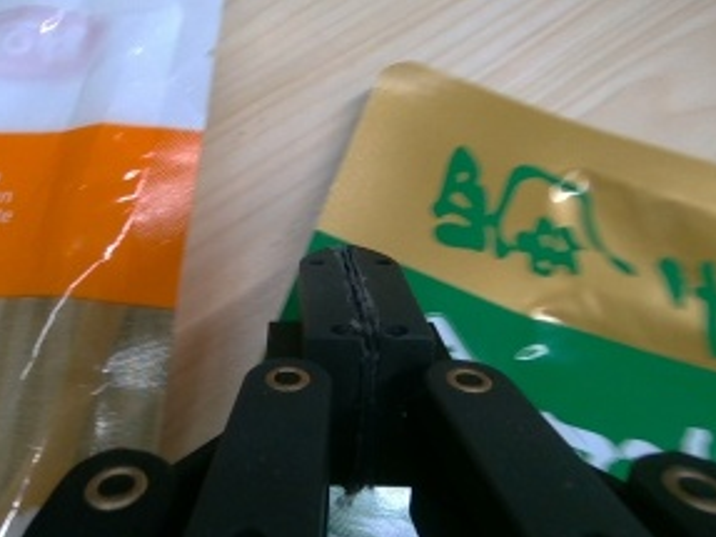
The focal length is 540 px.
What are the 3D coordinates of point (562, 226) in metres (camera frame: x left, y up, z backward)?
(-0.049, 0.010, -0.138)

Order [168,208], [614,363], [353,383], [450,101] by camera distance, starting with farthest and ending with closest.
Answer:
[450,101], [614,363], [168,208], [353,383]

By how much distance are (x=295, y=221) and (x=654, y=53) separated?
0.123 m

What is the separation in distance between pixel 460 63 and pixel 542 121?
33 mm

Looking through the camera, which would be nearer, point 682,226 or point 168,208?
point 168,208

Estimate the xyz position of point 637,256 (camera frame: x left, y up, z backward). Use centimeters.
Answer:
(-6.6, 0.3, -13.6)

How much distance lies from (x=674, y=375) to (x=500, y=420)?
2.99 inches

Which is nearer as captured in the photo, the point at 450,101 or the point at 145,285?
the point at 145,285

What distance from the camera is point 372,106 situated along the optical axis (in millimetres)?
145

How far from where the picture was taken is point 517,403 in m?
0.070

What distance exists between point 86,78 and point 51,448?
3.00 inches

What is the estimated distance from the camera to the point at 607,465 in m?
0.113

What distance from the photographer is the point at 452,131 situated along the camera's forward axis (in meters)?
0.145

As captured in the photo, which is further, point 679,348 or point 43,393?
point 679,348

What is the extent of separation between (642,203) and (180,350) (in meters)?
0.119

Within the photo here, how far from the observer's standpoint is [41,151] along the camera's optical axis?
0.103 meters

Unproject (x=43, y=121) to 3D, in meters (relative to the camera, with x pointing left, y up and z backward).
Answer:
(0.066, 0.031, -0.106)

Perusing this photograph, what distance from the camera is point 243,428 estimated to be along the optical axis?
0.061 meters

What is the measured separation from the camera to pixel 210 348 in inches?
4.87

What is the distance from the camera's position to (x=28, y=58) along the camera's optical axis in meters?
0.115

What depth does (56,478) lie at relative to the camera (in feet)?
0.275

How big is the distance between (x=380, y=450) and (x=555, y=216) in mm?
84

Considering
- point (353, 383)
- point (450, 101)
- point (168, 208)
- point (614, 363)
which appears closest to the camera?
point (353, 383)
